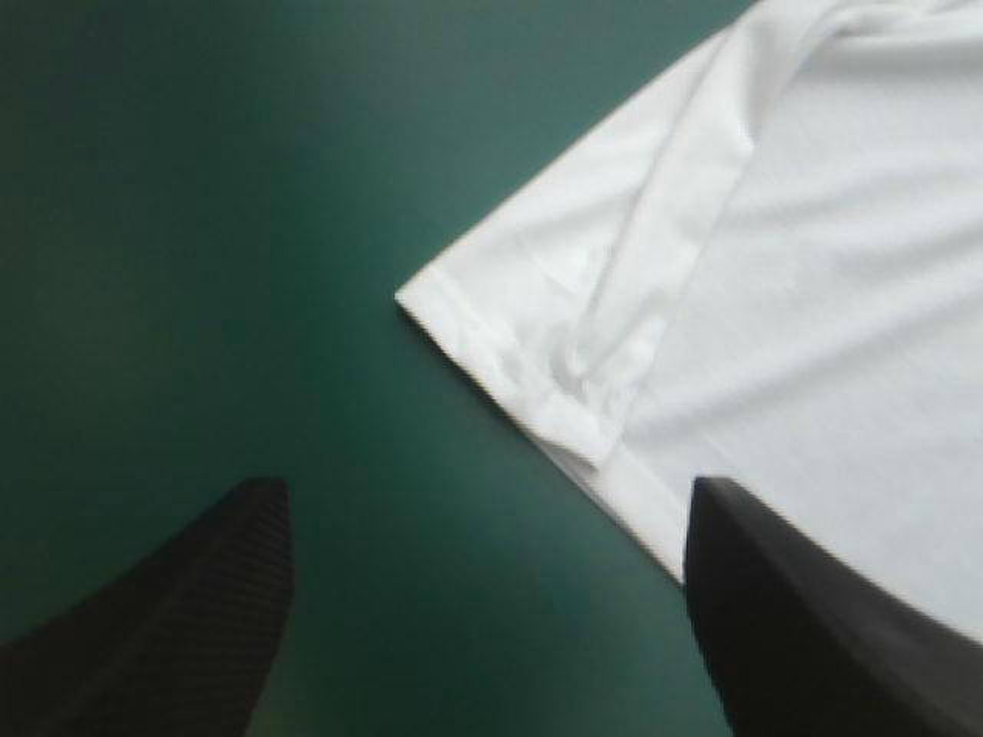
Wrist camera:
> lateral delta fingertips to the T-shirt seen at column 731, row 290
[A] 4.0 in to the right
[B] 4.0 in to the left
A
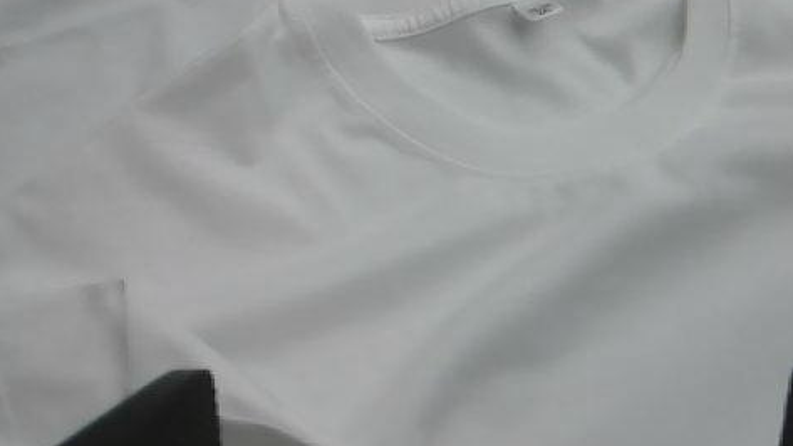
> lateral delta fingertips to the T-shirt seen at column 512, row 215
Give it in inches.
0.2 in to the right
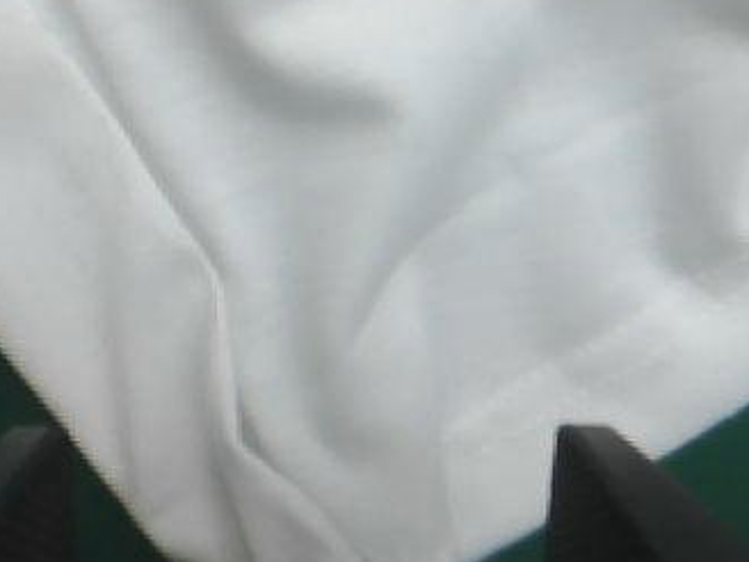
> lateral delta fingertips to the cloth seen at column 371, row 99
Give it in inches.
0.3 in to the right
